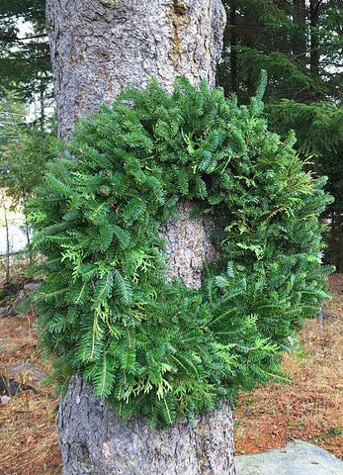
### Work out which of the surface at [219, 250] and the evergreen wreath near [128, 251] is closer to the camera.
The evergreen wreath near [128, 251]

### Is the surface at [53, 252] or is the surface at [203, 55] the farther one from the camera?
The surface at [203, 55]

### is the camera less than 3 m away from the surface at [123, 202]
Reply YES or NO.
YES

### Judging from the image, how far is the surface at [53, 252] from the evergreen wreath near [128, 251]?
About 0.15 m

### Q: distance between the surface at [203, 55] and the surface at [219, 250]?
About 0.44 m

